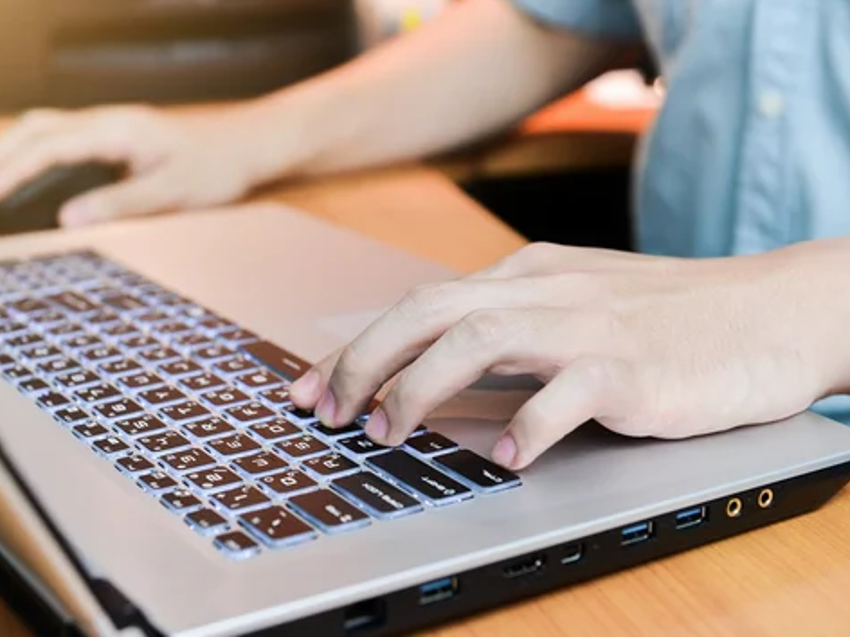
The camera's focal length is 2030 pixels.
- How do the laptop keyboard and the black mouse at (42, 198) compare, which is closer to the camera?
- Weighing the laptop keyboard against the black mouse at (42, 198) for camera distance, the nearer is the laptop keyboard.
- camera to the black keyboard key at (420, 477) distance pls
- The distance between the lens and the black keyboard key at (420, 477) is 0.733 m.
